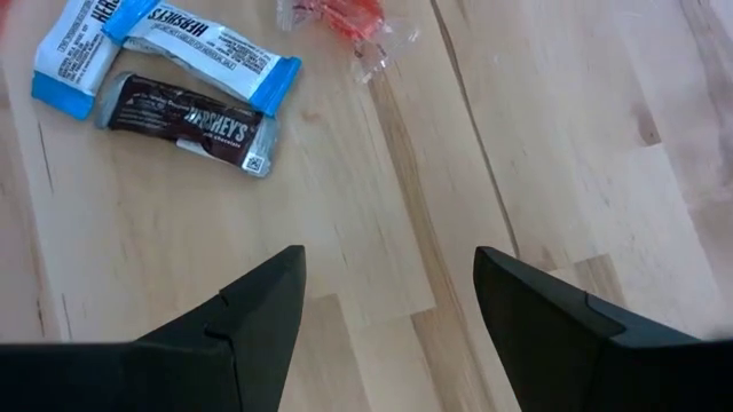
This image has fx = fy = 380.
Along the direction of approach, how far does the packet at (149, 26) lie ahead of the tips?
around 0.096 m
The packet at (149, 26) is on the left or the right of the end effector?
left
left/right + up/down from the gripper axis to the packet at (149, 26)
left 0.112 m and up 0.072 m
